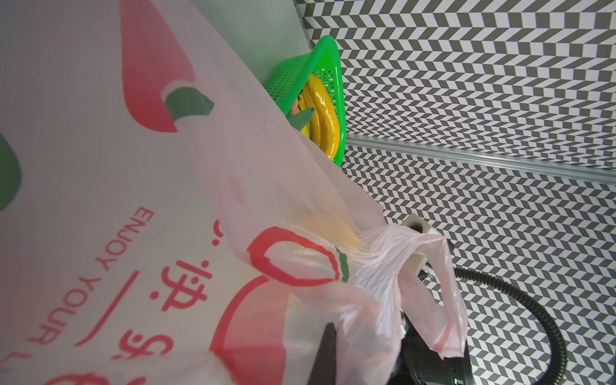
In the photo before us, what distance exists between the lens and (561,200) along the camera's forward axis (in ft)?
2.387

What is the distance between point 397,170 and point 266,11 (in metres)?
0.684

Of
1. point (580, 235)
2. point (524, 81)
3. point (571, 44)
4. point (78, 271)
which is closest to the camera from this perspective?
point (78, 271)

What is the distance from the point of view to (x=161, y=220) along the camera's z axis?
141mm

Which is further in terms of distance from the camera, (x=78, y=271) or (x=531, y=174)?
(x=531, y=174)

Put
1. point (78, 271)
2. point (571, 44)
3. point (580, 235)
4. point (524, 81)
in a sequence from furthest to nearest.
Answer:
point (580, 235), point (524, 81), point (571, 44), point (78, 271)

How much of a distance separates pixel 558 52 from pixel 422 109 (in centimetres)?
29.3

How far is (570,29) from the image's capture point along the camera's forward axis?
369mm

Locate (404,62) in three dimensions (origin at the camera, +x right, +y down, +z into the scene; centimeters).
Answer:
(19.1, -32.9, 52.4)

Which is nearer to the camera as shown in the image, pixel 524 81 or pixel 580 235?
pixel 524 81

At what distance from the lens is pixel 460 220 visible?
0.803 meters

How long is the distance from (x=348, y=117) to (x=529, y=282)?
2.643ft

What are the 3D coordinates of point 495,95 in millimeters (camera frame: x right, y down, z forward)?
(424, -264, 542)

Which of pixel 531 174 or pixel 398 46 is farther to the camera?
pixel 531 174

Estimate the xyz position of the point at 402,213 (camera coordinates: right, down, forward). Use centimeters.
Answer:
(30.8, 2.5, 86.5)

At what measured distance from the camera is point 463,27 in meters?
0.417

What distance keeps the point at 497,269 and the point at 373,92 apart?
0.692 metres

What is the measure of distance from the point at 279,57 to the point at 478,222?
0.806m

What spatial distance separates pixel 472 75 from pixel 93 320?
699mm

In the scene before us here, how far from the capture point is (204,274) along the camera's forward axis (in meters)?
0.134

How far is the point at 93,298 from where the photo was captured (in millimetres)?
110

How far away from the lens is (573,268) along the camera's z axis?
2.260 ft

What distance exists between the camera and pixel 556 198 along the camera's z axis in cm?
73.2
